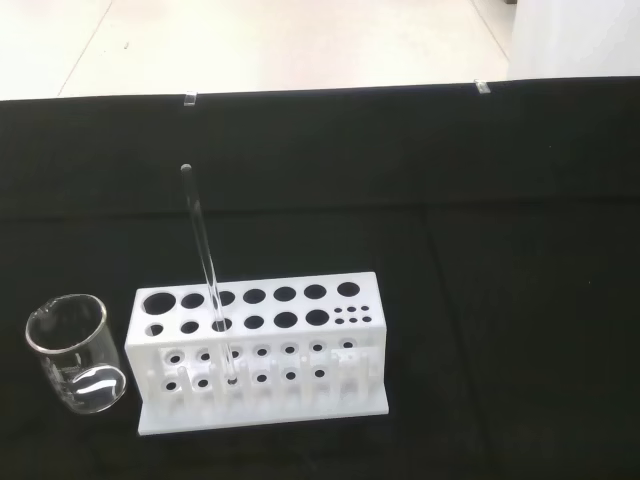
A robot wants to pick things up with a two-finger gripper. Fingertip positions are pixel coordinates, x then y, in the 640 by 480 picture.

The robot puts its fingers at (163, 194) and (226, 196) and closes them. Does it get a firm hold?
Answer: Yes

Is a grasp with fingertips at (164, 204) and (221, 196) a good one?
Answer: Yes

